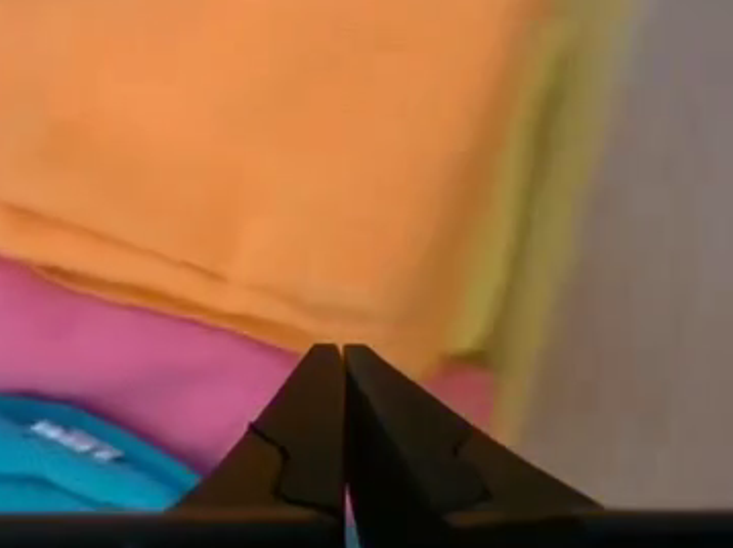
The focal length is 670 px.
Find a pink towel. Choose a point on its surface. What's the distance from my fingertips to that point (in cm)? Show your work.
Where the fingertips would meet: at (343, 380), depth ≈ 11.0 cm
Pink towel: at (179, 379), depth ≈ 18.4 cm
Forward = object depth - fingertip depth = 18.4 - 11.0 = 7.4 cm
Right of the fingertips ≈ -3.9 cm
Down from the fingertips ≈ 1.3 cm
Straight-line distance = √(forward² + right² + down²) = √(7.4² + (-3.9)² + 1.3²) = 8.5 cm
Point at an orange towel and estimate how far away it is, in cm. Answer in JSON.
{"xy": [209, 133], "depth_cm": 17.3}
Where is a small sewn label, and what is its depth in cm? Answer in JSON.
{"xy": [82, 442], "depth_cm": 19.0}
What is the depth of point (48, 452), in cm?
19.3
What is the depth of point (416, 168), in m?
0.16
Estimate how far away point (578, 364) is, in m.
0.19
